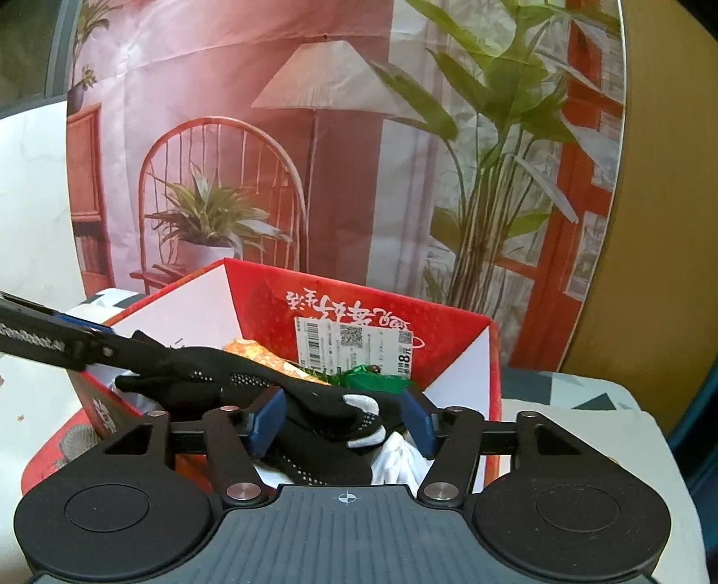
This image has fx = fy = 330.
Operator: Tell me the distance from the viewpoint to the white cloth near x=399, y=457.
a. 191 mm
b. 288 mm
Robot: a. 191 mm
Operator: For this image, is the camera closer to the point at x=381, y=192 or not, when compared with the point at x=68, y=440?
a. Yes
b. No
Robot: b. No
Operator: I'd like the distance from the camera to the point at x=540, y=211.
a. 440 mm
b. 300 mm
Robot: a. 440 mm
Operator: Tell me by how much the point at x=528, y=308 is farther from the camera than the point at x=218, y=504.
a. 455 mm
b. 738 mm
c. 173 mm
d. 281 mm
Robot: a. 455 mm
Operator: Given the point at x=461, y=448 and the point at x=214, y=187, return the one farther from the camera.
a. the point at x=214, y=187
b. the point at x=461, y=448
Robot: a. the point at x=214, y=187
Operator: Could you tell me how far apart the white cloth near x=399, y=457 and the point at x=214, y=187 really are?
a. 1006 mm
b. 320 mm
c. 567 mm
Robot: c. 567 mm
